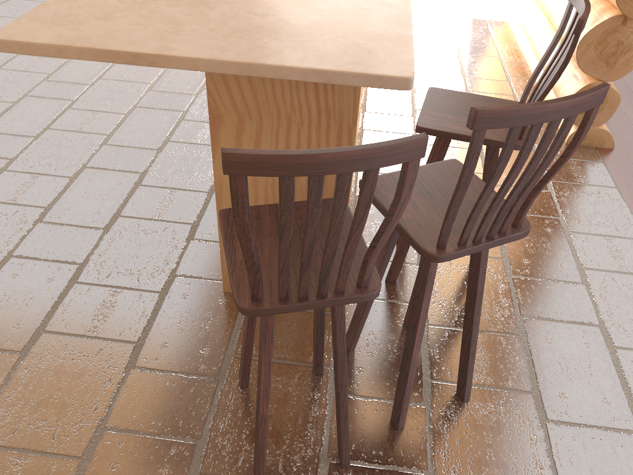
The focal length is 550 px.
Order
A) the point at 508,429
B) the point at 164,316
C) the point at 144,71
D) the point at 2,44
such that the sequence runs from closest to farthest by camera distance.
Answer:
the point at 2,44, the point at 508,429, the point at 164,316, the point at 144,71

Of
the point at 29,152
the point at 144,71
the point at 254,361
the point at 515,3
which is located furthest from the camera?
the point at 515,3

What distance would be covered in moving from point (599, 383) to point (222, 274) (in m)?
1.67

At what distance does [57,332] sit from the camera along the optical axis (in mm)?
2327

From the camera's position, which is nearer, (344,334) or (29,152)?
(344,334)

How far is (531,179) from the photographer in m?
1.45

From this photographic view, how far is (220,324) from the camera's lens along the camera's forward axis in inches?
94.7

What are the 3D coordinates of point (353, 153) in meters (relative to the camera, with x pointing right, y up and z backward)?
(0.07, 0.16, -1.03)

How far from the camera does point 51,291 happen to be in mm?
2505

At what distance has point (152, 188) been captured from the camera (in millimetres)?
3170

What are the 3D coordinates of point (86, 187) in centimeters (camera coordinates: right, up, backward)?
(-132, 29, -314)

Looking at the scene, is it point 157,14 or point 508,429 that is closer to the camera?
point 157,14

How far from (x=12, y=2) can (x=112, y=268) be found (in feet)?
14.3

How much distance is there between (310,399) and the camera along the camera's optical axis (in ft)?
7.00

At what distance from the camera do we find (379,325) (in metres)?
2.44

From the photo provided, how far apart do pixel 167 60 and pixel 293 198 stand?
69cm

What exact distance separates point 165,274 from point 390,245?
4.09 feet

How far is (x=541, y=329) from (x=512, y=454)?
0.68m

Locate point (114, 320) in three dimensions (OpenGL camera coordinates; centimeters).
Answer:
(-88, -36, -239)

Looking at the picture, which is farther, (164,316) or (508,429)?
(164,316)

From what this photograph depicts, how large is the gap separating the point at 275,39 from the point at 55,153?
7.66 feet

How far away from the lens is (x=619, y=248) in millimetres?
2949

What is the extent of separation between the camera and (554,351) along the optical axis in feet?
7.80
